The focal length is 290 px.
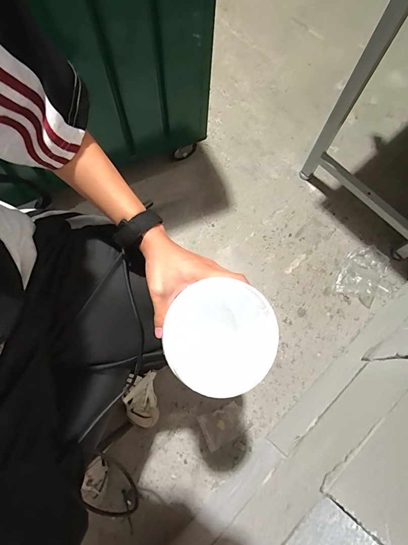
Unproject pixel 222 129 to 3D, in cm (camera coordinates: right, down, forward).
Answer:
(6.8, -51.6, 106.3)

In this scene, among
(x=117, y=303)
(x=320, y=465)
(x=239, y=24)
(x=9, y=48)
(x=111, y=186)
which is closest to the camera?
(x=9, y=48)

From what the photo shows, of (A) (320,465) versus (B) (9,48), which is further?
(A) (320,465)

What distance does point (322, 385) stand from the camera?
2.803ft

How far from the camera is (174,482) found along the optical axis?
78.6cm

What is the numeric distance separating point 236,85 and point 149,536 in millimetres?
1445

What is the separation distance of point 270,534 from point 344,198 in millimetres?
892

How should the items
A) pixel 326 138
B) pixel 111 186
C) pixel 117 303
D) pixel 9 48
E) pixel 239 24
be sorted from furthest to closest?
pixel 239 24 > pixel 326 138 > pixel 117 303 > pixel 111 186 > pixel 9 48

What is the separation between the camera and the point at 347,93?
84.5cm

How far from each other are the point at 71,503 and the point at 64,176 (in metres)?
0.426

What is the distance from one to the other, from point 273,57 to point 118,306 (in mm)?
1115

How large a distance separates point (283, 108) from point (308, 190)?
12.81 inches

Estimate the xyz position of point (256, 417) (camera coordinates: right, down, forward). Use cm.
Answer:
(14.9, 41.4, 84.2)

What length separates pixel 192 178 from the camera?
3.315ft

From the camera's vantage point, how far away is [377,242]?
39.53 inches

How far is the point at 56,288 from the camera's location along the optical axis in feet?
1.377

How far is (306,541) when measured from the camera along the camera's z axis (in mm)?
413

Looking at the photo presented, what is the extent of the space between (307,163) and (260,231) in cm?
28.5

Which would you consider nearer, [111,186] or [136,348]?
[111,186]

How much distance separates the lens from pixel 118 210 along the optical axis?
0.362 metres

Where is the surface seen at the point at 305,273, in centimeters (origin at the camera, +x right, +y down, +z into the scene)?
(32.7, 0.4, 94.9)

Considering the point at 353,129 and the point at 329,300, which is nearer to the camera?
the point at 329,300

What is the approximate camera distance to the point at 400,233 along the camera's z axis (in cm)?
89.3
